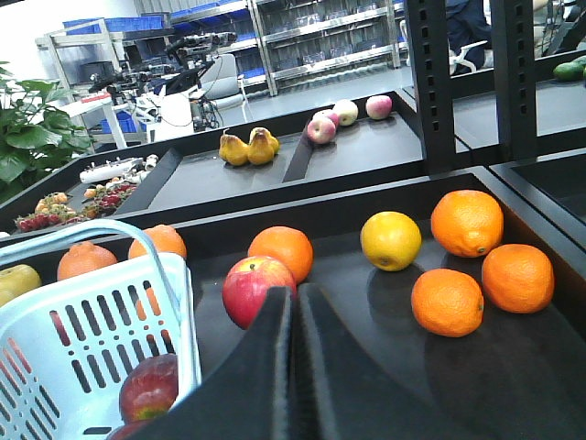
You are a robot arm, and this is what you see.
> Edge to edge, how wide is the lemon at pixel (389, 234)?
0.085 metres
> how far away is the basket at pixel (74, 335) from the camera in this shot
0.527 metres
